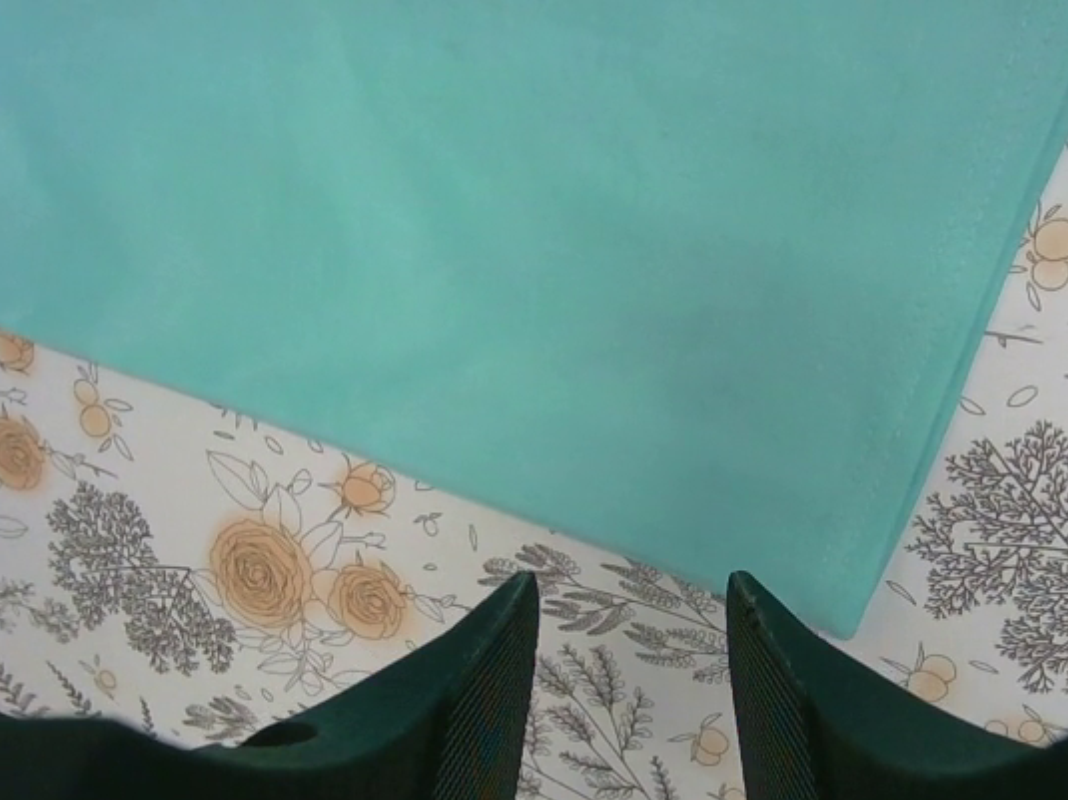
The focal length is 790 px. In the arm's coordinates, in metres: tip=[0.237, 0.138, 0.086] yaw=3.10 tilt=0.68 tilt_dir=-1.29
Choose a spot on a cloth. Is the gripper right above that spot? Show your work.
Cloth: pixel (639, 274)
Spot straight below the gripper: (701, 494)
Offset right in the picture ≈ -0.016 m
Offset up in the picture ≈ 0.059 m
Picture right, in the arm's axes = (cos(yaw), sin(yaw)) = (cos(3.10), sin(3.10)) = (-0.999, 0.042)
Picture up, in the arm's axes = (-sin(yaw), cos(yaw)) = (-0.042, -0.999)
Move = offset right × picture right + offset up × picture up = -0.016 × (-0.999, 0.042) + 0.059 × (-0.042, -0.999) = (0.014, -0.060) m
New position = tip + move = (0.237, 0.138) + (0.014, -0.060) = (0.251, 0.078) m
Distance to move = √(0.014² + (-0.060)²) = 0.062 m
Lined up (within 0.02 m)? 0.062 ≥ 0.02, so no
